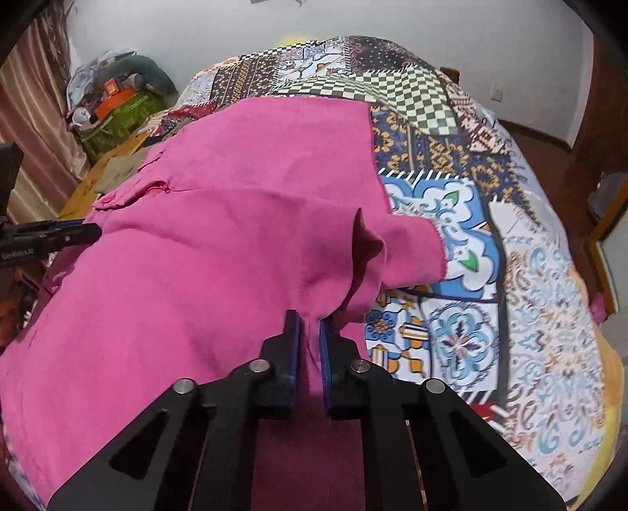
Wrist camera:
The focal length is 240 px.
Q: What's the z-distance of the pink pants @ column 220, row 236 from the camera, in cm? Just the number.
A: 13.2
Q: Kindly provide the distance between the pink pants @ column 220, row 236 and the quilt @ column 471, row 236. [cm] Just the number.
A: 18.3
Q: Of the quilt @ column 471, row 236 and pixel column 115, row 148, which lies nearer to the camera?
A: quilt @ column 471, row 236
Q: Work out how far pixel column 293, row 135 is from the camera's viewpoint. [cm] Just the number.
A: 21.1
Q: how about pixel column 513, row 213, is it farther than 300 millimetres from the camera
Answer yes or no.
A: no
